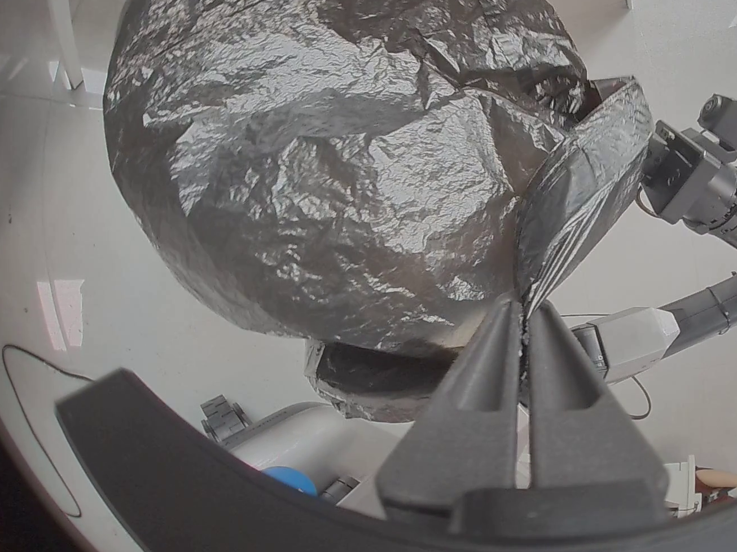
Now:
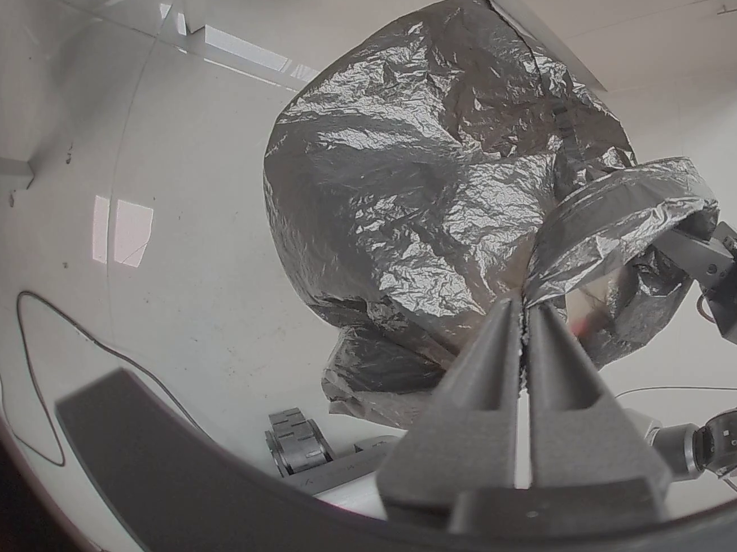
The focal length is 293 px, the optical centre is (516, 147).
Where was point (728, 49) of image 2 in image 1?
out of view
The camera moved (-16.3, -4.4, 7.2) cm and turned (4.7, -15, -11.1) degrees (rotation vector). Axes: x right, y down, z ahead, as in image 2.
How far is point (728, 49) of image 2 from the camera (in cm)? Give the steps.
Same point in image 1: out of view, so can't triangulate
Depth ≈ 79.6 cm
